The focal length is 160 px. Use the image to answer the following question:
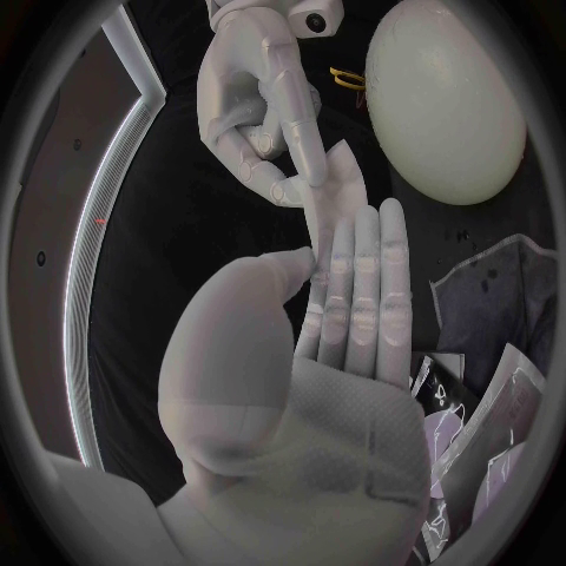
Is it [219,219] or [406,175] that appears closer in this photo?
[406,175]

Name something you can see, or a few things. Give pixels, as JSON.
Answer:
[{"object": "sheet mask", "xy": [340, 190]}]

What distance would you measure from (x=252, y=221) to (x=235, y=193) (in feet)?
0.383

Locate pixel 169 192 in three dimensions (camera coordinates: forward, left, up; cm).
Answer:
(52.8, 48.7, 30.7)

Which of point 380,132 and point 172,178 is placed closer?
point 380,132

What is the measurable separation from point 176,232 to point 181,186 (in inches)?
6.35

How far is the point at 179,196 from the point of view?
1.741 feet

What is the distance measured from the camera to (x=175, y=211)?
527 mm

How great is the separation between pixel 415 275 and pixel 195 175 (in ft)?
2.503

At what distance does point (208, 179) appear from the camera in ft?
1.802

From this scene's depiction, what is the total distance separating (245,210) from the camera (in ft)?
1.846

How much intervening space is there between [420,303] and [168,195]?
0.847 m

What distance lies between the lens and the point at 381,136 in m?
0.114

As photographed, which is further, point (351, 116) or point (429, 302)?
point (351, 116)

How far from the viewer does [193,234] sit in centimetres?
53.6

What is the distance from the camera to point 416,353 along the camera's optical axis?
19.1cm

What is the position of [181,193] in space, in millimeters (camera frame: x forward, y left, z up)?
(532, 423, 293)

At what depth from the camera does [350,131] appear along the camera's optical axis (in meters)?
0.603
